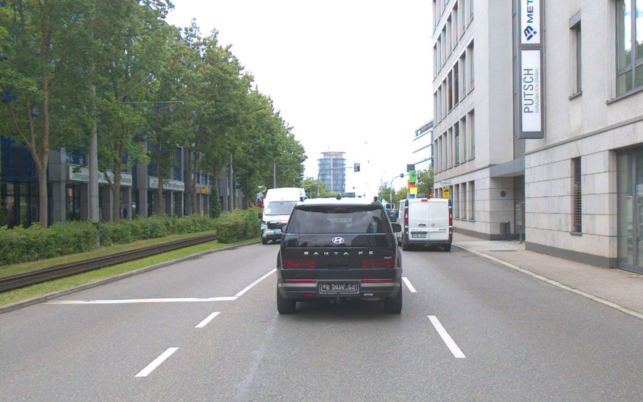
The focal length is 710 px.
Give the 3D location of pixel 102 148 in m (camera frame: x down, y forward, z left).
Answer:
(-2.19, 31.75, 9.63)

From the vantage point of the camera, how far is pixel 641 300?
37.5 ft

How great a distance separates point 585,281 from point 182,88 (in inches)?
1289

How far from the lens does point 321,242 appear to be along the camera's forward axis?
31.3ft

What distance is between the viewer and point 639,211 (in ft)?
51.9

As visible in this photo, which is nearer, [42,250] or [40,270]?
[40,270]

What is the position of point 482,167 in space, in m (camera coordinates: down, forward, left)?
(-1.55, 34.27, -7.84)

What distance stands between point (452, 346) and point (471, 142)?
3152 cm

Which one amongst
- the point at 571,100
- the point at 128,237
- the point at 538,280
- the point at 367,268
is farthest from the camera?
the point at 128,237

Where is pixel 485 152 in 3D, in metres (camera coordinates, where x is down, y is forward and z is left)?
(-2.16, 33.22, -7.73)

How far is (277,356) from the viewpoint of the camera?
7614 mm

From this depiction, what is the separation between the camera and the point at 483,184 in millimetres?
34019

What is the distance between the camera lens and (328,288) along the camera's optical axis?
31.6 ft

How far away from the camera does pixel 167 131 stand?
44.4 metres

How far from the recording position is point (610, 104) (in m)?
17.0

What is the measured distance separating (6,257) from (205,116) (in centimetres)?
2702

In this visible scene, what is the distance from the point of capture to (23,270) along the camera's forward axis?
21.6 metres

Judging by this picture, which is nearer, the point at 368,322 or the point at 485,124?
the point at 368,322

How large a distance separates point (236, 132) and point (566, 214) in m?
41.6

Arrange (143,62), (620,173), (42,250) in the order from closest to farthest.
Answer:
(620,173)
(42,250)
(143,62)

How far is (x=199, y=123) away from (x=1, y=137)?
67.0 feet

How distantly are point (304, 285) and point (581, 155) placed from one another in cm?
1216

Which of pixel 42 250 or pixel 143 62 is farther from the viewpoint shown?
pixel 143 62
